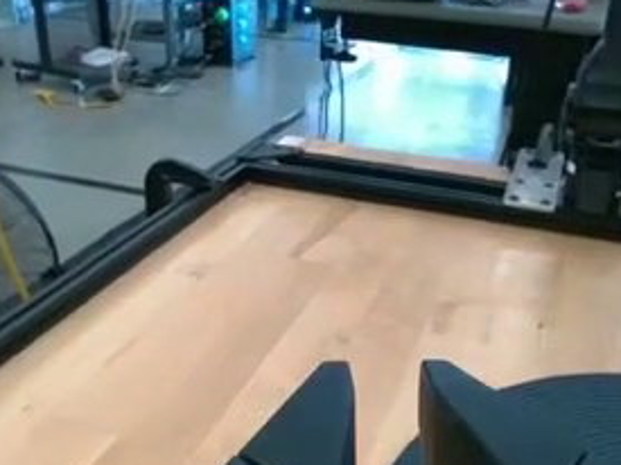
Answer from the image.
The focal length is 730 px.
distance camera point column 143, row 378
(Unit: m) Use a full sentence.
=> Point column 143, row 378 appears at a camera distance of 0.483 meters.
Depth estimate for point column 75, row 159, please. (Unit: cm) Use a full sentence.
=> From where the picture was taken, point column 75, row 159 is about 354.3 centimeters away.
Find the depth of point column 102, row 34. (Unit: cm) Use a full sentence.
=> Looking through the camera, point column 102, row 34 is about 506.6 centimeters away.
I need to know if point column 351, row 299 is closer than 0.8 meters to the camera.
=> Yes
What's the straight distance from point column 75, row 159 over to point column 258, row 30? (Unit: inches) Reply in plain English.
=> Straight-line distance, point column 75, row 159 to point column 258, row 30: 99.7 inches.
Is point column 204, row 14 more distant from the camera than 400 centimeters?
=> Yes
